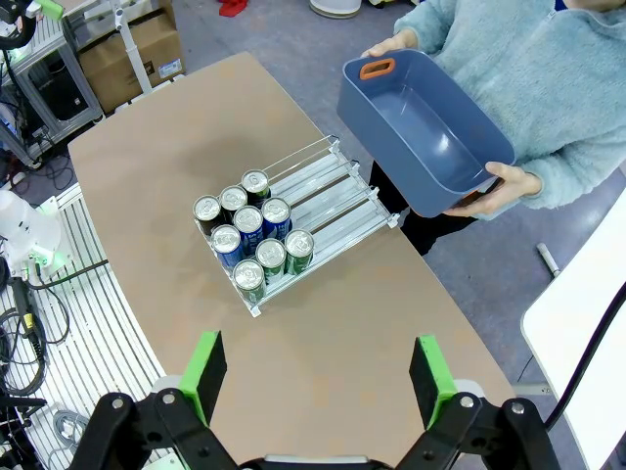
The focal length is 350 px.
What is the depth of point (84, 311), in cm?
77.8
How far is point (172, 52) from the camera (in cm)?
176.2
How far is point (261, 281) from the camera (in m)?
0.575
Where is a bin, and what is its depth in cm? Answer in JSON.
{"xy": [420, 128], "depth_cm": 61.3}
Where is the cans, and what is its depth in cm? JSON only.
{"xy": [249, 240], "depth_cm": 61.8}
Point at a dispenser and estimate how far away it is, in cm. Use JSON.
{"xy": [336, 193], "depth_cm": 79.6}
